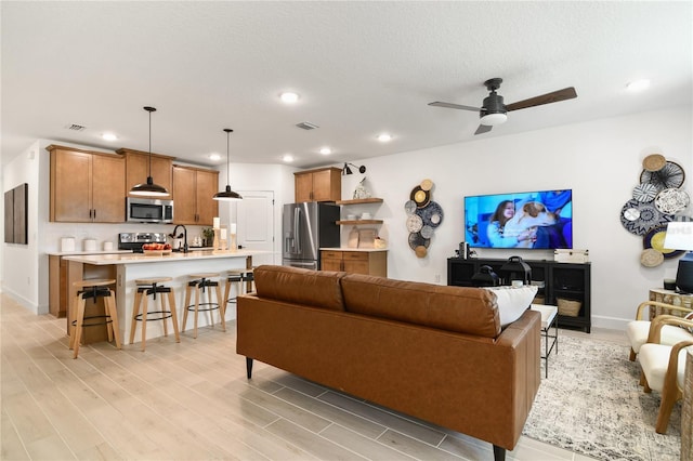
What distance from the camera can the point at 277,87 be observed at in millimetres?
3252

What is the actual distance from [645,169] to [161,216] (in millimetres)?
7105

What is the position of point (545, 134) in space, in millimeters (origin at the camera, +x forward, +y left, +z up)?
(4652, -2721, 1312)

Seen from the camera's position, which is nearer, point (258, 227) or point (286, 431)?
point (286, 431)

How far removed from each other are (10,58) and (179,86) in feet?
3.92

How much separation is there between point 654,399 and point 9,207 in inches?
372

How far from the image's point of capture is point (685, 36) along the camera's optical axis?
2418mm

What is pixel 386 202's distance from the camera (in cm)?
626

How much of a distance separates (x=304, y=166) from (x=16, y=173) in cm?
516

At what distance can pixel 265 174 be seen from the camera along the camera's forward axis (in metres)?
6.87

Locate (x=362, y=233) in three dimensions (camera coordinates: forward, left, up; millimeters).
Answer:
(6555, -303, -52)

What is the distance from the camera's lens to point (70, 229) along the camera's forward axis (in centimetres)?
534

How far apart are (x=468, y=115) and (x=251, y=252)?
3313 millimetres

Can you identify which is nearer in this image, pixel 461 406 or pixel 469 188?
pixel 461 406

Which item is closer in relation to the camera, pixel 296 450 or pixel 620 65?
pixel 296 450

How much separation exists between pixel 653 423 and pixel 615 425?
24cm

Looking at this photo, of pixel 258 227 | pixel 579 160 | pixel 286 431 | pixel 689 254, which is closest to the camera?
pixel 286 431

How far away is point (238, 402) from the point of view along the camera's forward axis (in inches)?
92.9

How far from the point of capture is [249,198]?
681 cm

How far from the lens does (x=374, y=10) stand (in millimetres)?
2146

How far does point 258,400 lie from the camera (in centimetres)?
237

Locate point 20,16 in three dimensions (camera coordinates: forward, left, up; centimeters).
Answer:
(219, 210, 138)

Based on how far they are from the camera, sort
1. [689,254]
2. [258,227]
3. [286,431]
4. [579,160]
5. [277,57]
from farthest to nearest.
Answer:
1. [258,227]
2. [579,160]
3. [689,254]
4. [277,57]
5. [286,431]
